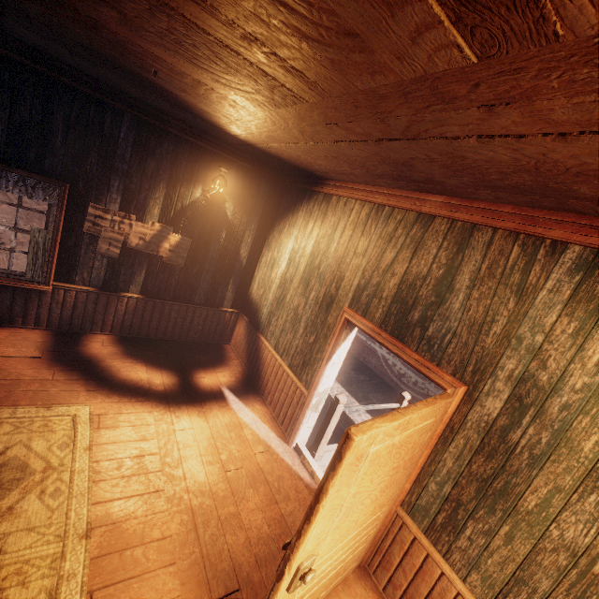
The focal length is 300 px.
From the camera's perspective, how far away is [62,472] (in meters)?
3.02

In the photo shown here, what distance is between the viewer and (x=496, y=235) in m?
2.78

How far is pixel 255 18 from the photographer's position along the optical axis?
1.40 metres

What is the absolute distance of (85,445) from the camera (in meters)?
3.38

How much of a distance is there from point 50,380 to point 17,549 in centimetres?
228

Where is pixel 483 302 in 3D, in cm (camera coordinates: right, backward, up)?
(170, -277, -3)

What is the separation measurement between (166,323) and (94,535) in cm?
386

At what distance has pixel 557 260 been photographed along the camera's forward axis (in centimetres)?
238

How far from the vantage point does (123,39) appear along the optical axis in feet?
7.52

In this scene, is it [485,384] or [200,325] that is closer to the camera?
[485,384]

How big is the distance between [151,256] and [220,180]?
74.6 inches

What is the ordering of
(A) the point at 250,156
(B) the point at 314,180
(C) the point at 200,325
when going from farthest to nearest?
(C) the point at 200,325, (A) the point at 250,156, (B) the point at 314,180

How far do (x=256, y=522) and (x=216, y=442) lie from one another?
3.89 ft

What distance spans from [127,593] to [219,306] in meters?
4.71

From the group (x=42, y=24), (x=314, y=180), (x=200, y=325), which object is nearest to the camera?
(x=42, y=24)

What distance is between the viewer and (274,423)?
4.95 metres

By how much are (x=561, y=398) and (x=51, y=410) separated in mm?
5195

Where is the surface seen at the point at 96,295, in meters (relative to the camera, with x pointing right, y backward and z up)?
(-3.54, -5.24, 0.07)

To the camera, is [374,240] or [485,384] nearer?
[485,384]

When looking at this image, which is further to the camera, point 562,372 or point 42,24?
point 42,24

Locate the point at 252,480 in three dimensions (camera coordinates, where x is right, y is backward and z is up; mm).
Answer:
(-596, -3775, -2283)

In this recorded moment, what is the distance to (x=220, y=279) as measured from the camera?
6.29 meters

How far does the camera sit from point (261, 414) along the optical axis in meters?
5.05
